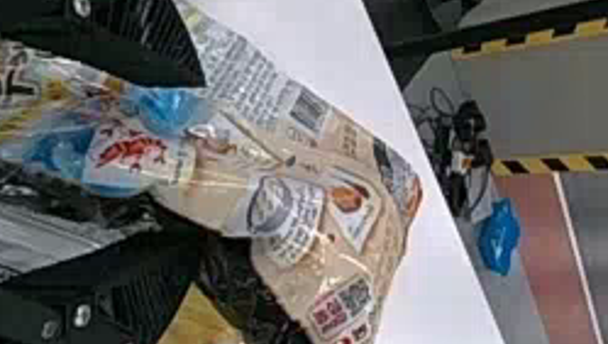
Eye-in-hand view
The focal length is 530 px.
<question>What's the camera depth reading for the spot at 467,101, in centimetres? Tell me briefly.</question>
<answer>The spot at 467,101 sits about 225 cm away.</answer>
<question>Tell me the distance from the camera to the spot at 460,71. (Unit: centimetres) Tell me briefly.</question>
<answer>Its depth is about 221 cm.</answer>
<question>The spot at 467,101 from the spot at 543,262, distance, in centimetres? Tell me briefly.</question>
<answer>Straight line: 135 cm.</answer>
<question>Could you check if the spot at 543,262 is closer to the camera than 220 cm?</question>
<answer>nope</answer>
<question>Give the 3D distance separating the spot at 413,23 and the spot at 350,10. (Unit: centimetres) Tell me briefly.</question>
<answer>roughly 162 cm</answer>
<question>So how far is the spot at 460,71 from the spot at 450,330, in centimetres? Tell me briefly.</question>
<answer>My estimate is 182 cm.</answer>
